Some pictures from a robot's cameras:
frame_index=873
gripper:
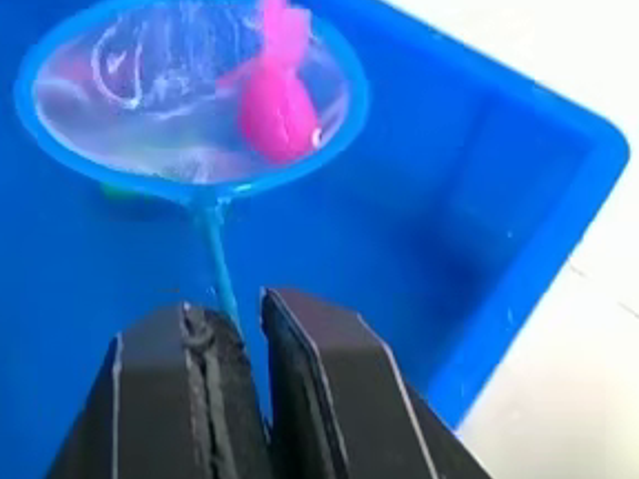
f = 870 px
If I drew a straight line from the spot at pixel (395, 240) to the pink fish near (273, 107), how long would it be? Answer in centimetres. 9.5 centimetres
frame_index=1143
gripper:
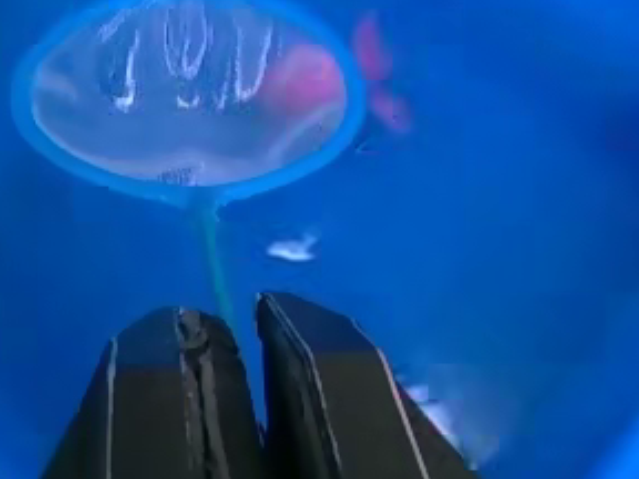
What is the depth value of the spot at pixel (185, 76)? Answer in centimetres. 19.3 centimetres
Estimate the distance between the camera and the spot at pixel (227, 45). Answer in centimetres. 19.9 centimetres
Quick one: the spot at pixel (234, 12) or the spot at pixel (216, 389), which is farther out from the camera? the spot at pixel (234, 12)
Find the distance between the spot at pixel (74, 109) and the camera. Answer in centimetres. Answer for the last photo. 17.8 centimetres
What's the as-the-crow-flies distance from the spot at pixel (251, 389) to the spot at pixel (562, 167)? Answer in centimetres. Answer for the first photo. 20.6 centimetres
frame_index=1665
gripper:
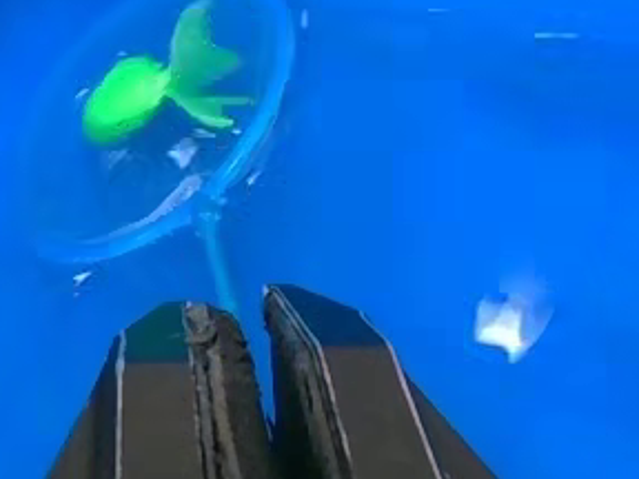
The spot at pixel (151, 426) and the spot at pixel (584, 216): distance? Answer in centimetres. 10.2 centimetres
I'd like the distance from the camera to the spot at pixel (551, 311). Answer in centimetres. 14.5 centimetres
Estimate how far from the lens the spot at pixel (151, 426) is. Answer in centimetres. 6.6 centimetres
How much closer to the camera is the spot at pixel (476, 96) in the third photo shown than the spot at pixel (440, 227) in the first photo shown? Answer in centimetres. 12.5 centimetres
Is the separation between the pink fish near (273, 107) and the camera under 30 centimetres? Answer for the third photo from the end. yes
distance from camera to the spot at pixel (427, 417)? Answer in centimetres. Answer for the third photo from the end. 7.0 centimetres
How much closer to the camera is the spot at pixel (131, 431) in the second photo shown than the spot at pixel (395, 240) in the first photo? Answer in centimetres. 21.9 centimetres
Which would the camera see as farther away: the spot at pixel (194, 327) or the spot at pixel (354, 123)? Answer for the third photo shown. the spot at pixel (354, 123)
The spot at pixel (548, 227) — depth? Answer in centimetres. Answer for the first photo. 23.9 centimetres
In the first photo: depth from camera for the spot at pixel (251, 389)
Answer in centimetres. 7.5 centimetres
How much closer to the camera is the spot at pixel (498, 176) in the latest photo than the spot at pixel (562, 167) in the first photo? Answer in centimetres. 10.8 centimetres
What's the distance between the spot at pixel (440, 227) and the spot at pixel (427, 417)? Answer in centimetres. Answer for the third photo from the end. 22.0 centimetres
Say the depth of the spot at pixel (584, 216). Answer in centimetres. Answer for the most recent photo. 15.0 centimetres
